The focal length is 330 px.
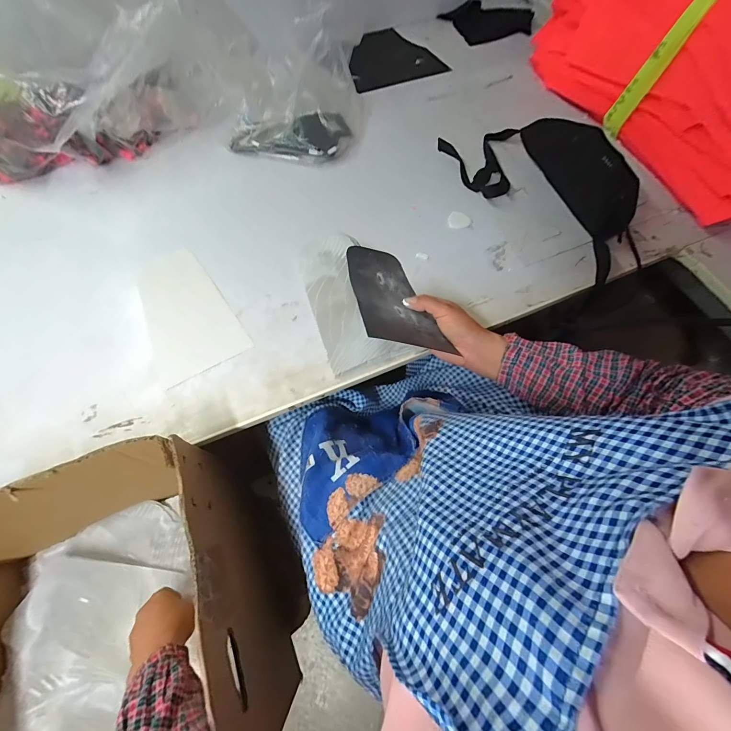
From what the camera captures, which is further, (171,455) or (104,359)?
(104,359)

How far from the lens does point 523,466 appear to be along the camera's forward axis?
275mm

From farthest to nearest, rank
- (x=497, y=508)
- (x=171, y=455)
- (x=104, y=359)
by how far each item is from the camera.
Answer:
(x=104, y=359)
(x=171, y=455)
(x=497, y=508)

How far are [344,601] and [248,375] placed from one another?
31.2 centimetres

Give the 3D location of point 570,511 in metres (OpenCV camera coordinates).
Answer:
(0.132, 0.094, 0.215)

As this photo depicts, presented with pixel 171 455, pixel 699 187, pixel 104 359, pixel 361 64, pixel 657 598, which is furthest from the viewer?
pixel 361 64

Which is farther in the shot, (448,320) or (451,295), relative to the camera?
(451,295)

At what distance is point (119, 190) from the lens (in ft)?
2.145

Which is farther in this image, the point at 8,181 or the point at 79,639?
the point at 8,181

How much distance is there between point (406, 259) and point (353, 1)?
3.099ft

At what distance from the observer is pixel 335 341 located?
1.663 ft

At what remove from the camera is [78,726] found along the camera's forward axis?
452 millimetres

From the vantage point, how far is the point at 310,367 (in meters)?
0.499

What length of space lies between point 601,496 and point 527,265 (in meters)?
0.469

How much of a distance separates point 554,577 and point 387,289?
0.408 m

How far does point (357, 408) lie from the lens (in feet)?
1.968

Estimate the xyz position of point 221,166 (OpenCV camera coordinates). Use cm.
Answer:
(-29.0, -39.8, 67.2)

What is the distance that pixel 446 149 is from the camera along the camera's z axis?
664 millimetres

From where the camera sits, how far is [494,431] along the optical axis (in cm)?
32.8

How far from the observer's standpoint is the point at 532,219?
1.967 feet

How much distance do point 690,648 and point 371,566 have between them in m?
0.284

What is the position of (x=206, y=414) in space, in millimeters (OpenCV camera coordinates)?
(-224, 69, 470)

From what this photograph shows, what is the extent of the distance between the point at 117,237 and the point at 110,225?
0.034m
